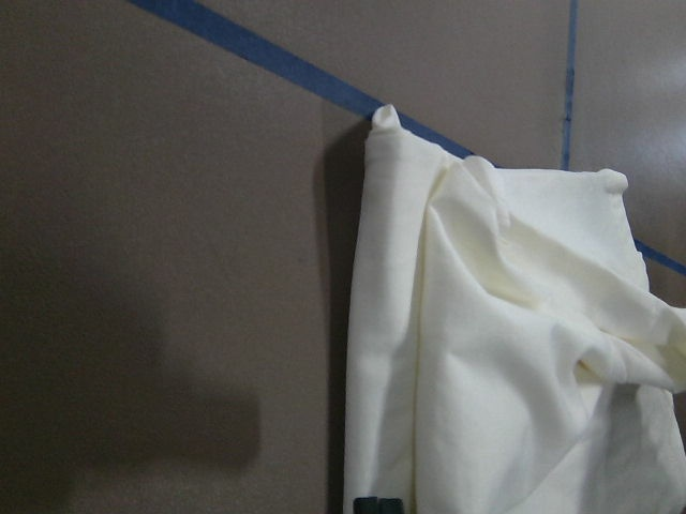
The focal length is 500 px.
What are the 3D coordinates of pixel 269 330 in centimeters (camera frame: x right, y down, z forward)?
(-2.5, 2.4, 17.1)

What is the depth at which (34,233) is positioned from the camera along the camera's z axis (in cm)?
12.5

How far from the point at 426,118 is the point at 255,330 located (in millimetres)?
126

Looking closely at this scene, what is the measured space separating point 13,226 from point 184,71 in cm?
6.5

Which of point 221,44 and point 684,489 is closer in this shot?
point 221,44

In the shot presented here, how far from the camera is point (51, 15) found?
12.7 cm

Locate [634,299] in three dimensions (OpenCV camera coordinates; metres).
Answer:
(0.162, 0.022, 0.277)

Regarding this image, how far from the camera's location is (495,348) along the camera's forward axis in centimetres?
19.8

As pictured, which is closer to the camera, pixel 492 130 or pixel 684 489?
pixel 492 130

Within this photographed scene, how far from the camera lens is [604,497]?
13.54 inches

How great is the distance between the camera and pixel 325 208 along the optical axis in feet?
0.617

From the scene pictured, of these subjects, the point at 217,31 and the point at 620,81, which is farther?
the point at 620,81

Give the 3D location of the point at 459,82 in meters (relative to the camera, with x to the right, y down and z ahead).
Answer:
(0.056, -0.086, 0.243)

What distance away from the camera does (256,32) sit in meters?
0.167

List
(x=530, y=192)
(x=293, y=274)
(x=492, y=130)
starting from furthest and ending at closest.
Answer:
(x=530, y=192), (x=492, y=130), (x=293, y=274)

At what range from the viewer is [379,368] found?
0.185m

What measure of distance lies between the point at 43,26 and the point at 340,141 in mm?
101

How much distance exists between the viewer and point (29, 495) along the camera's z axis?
124mm

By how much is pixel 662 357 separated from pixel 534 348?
6.08 inches

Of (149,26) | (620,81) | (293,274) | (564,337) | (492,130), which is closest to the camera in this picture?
(149,26)

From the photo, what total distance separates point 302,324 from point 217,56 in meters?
0.094

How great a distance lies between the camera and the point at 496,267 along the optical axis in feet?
0.673

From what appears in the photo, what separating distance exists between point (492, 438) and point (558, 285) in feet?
0.322
